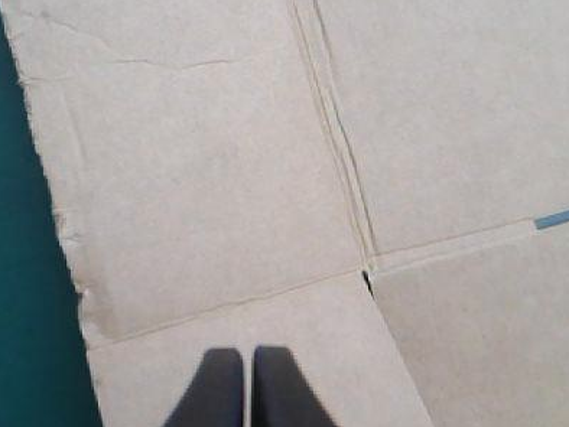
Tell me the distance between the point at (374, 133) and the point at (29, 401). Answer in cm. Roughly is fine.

15 cm

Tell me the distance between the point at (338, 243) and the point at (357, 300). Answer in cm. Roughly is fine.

2 cm

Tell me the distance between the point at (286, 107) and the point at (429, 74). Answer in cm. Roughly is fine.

5 cm

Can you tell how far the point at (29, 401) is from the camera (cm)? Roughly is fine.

Around 24 cm.

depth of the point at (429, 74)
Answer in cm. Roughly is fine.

Roughly 25 cm from the viewpoint.

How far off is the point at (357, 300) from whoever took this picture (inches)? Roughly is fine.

Somewhere near 10 in.

